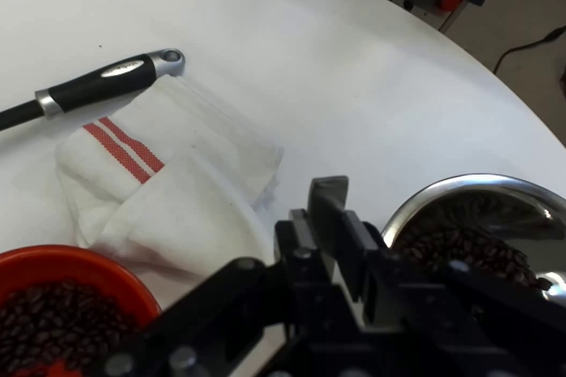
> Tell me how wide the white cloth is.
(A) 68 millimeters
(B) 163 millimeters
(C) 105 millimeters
B
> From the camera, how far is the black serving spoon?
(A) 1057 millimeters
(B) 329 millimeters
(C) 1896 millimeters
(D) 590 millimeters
B
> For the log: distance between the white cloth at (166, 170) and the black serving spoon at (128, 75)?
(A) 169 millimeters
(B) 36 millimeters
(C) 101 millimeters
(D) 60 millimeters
C
